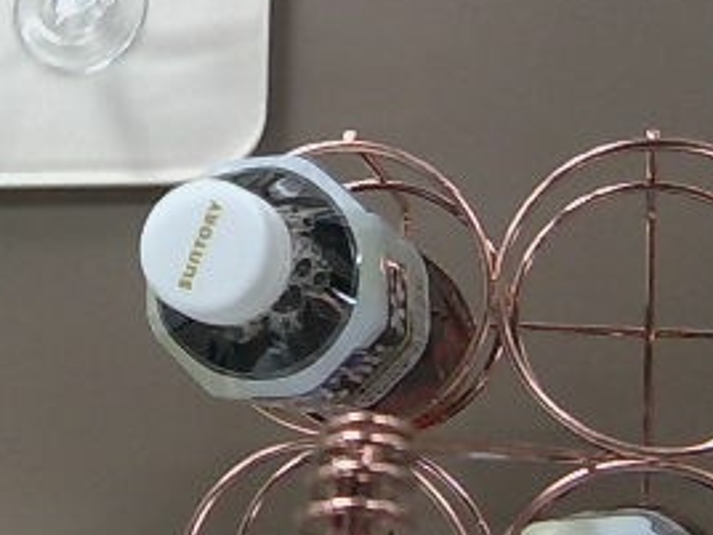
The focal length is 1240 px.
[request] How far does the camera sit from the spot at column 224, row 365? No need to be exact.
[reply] The picture puts the spot at column 224, row 365 at a depth of 12 in.
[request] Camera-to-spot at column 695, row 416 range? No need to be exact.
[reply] The range from the camera to the spot at column 695, row 416 is 21 in.
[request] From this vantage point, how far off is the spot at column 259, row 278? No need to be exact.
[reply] The spot at column 259, row 278 has a depth from the camera of 12 in.
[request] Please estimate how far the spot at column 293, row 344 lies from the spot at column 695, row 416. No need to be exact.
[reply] The actual distance between the spot at column 293, row 344 and the spot at column 695, row 416 is close to 11 in.
